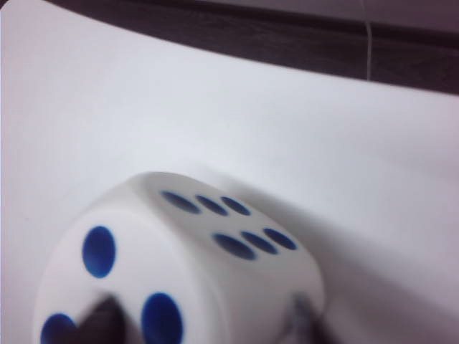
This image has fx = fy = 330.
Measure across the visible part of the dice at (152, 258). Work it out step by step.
Real span ≈ 10.9 cm
Opposite edges: (51, 258), (313, 258)
Span in pixels = 313 − 51 = 262 px
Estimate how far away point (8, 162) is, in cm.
30.8
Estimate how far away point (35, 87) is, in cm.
30.2
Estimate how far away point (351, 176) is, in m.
0.156
